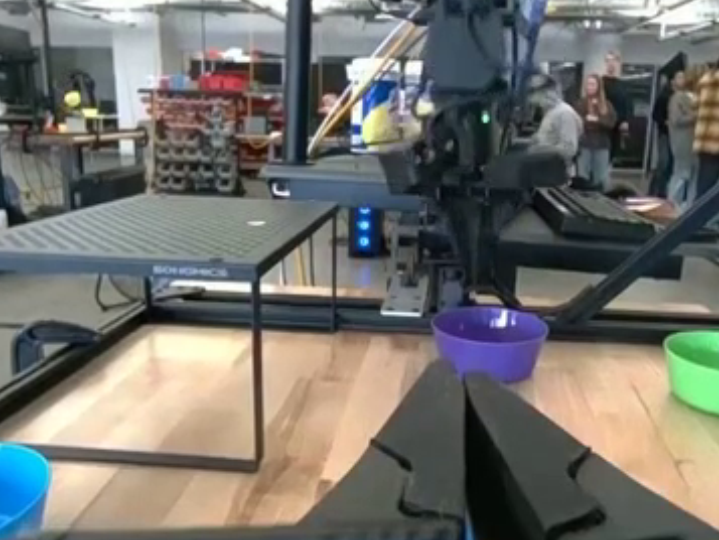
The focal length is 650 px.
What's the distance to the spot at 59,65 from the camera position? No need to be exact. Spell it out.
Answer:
Four thousand six hundred seventy-eight millimetres.
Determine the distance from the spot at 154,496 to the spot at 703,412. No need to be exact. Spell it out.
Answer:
Four hundred ninety-five millimetres.
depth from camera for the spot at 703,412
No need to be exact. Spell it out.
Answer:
Five hundred ninety-nine millimetres.
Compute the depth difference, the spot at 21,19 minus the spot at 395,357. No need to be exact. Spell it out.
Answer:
Three thousand nine hundred fifty-seven millimetres.
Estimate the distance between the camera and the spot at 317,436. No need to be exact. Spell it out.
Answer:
Four hundred eighty-six millimetres.
